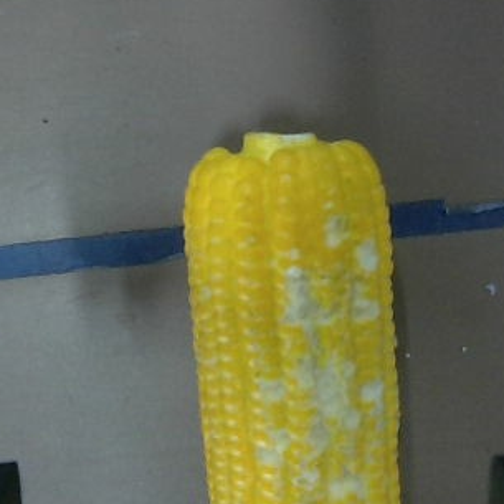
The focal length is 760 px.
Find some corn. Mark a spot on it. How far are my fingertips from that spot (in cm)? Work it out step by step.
Where the fingertips would meet: pixel (248, 477), depth ≈ 16.0 cm
Corn: pixel (286, 215), depth ≈ 17.5 cm
Forward = object depth - fingertip depth = 17.5 - 16.0 = 1.5 cm
Right of the fingertips ≈ 1.0 cm
Down from the fingertips ≈ -5.5 cm
Distance = √(forward² + right² + down²) = √(1.5² + 1.0² + (-5.5)²) = 5.8 cm
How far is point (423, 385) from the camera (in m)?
0.220
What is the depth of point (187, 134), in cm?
21.5
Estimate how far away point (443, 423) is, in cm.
22.1
